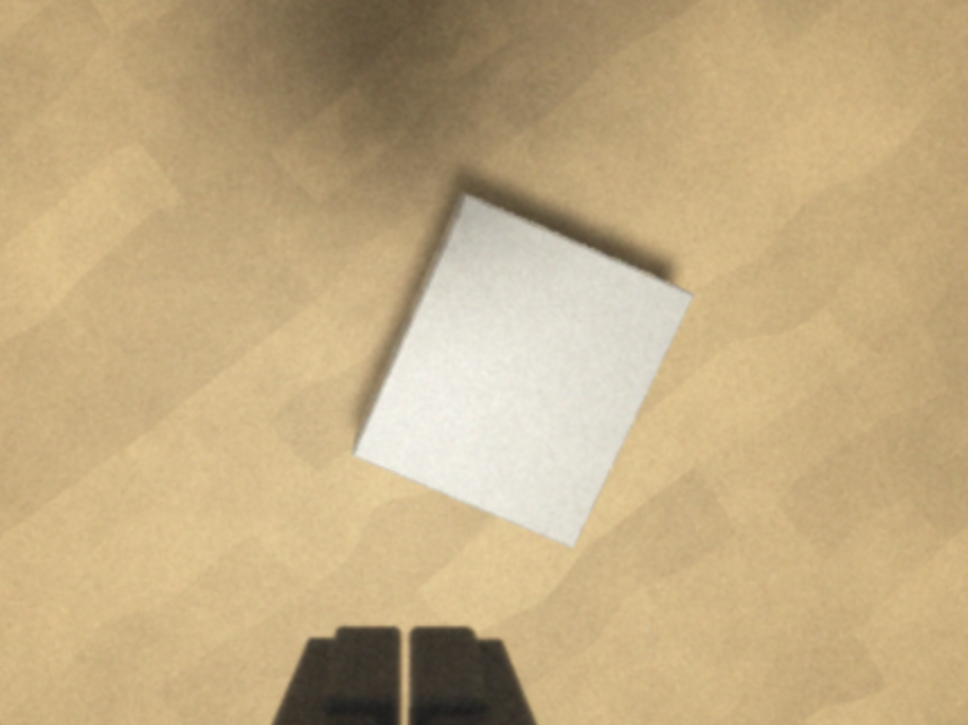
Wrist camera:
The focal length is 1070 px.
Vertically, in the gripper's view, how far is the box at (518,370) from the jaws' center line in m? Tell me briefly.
Estimate: 0.009 m up.
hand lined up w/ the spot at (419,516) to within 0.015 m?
no
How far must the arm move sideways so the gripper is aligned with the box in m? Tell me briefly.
0.029 m right or so.
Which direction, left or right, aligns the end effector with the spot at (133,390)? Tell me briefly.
left
